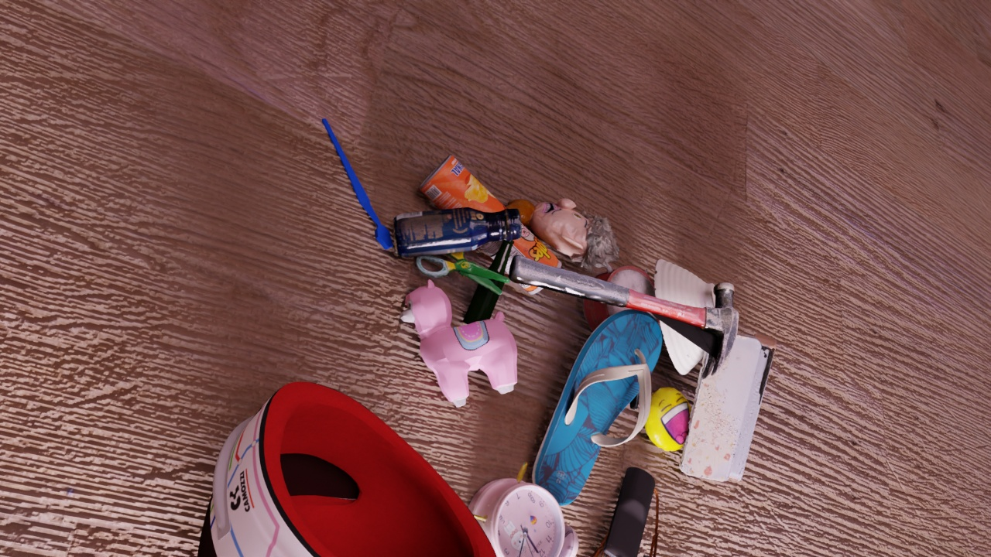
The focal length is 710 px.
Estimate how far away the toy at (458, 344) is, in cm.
86.9
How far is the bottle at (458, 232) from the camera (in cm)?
89.4
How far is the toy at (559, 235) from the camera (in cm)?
100.8
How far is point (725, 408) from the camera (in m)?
0.996
